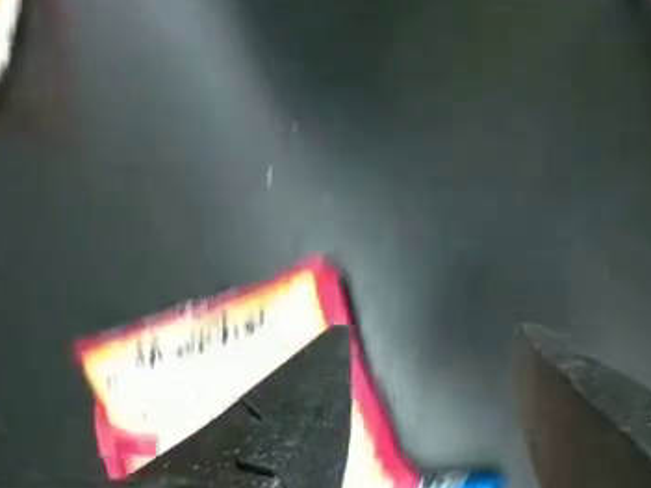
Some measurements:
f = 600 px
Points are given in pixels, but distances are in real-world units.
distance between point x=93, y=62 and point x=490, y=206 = 9.2 inches.
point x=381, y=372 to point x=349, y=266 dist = 2.2 inches.
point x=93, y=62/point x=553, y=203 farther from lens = Point x=93, y=62.
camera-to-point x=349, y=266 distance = 12.0 inches.
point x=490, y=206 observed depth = 11.4 inches.
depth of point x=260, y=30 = 12.9 inches.
